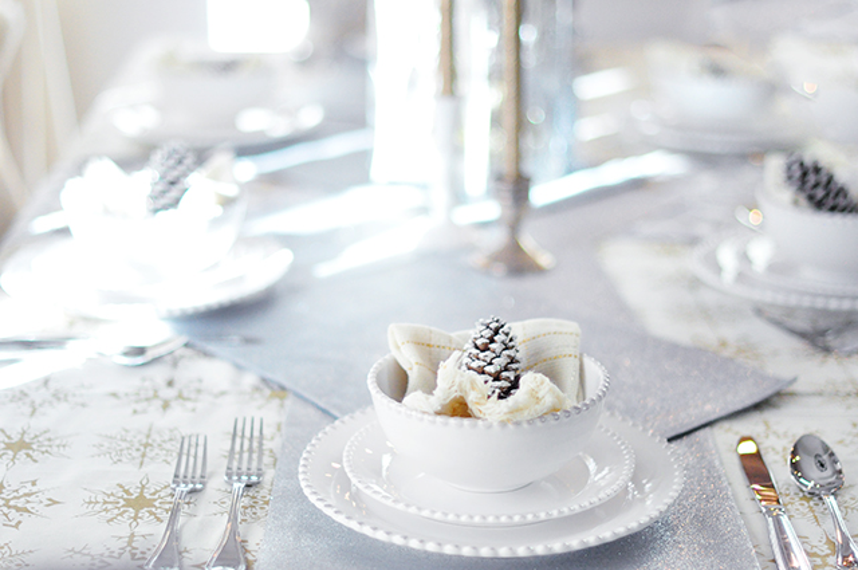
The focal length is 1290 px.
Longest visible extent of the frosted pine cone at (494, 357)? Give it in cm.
5.9
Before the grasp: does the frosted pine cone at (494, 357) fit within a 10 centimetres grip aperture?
yep
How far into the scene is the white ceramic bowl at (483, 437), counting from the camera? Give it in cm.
87.1
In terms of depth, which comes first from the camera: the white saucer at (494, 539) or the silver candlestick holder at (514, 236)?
white saucer
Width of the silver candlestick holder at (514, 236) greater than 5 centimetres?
yep
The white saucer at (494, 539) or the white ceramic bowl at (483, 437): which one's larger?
white saucer
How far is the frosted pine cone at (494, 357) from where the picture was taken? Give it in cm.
92.8
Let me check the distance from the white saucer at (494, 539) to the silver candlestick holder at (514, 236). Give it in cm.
60.3
